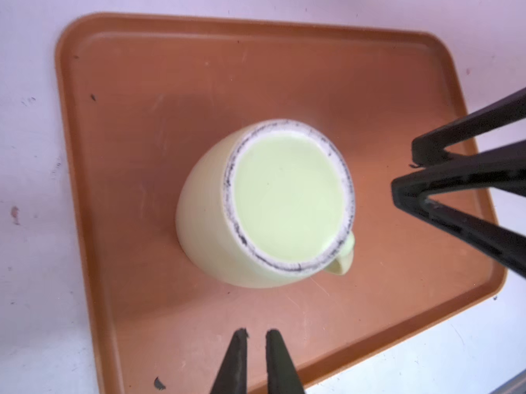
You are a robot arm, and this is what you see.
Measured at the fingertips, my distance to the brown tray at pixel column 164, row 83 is 17.9 cm.
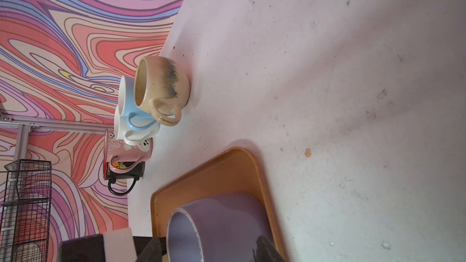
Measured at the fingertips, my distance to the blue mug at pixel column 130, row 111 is 35.0 cm.
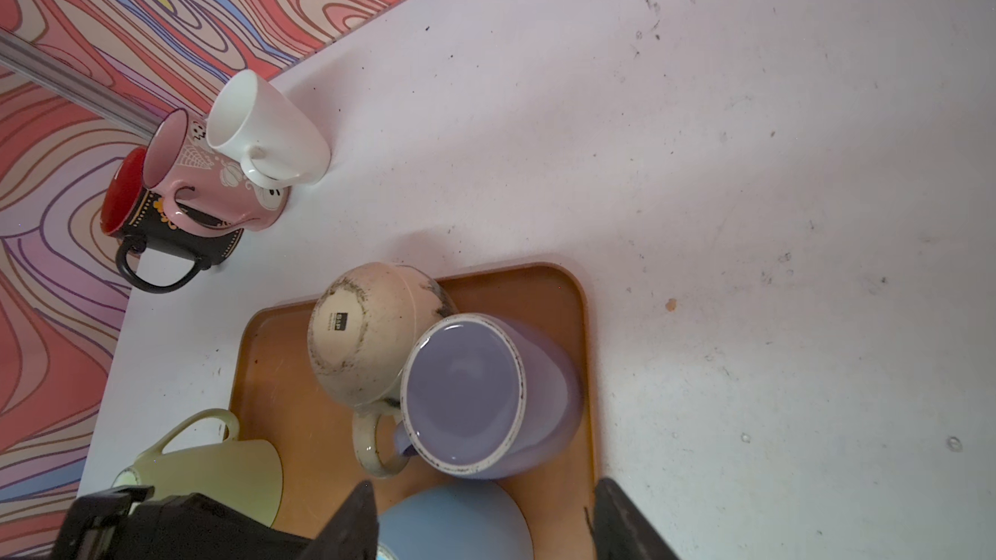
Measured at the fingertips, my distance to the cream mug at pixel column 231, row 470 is 33.5 cm.
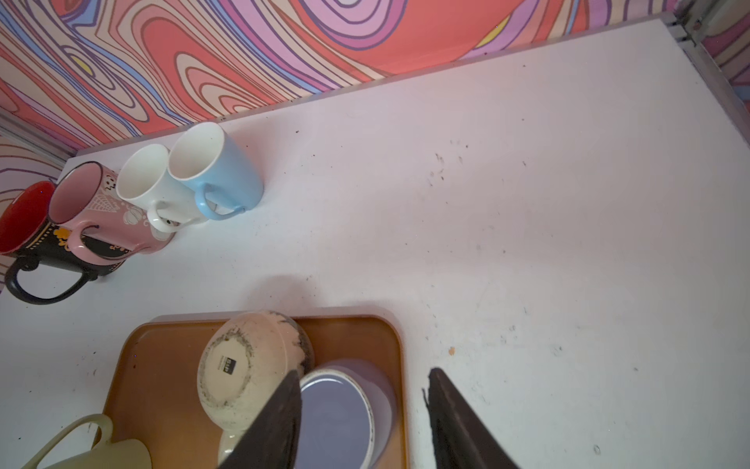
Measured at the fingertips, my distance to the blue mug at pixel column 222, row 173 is 31.7 cm.
